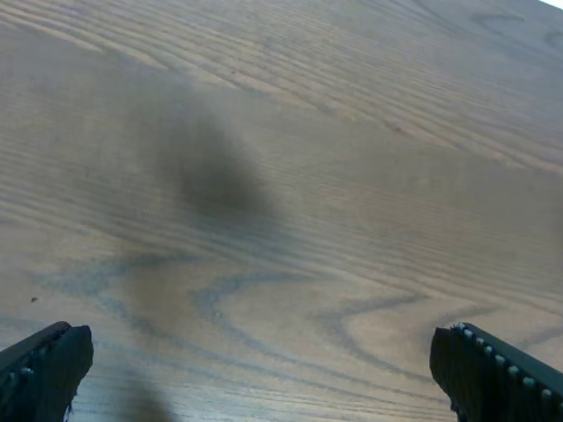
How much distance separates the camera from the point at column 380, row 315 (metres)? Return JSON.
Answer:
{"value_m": 0.345}
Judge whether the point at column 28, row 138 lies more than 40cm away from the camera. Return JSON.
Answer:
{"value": false}
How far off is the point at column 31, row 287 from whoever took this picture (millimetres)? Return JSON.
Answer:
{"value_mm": 266}
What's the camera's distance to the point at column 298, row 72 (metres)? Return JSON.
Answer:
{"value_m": 0.420}
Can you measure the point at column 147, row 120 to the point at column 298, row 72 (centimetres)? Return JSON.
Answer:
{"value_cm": 17.5}
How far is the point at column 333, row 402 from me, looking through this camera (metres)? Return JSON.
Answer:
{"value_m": 0.305}
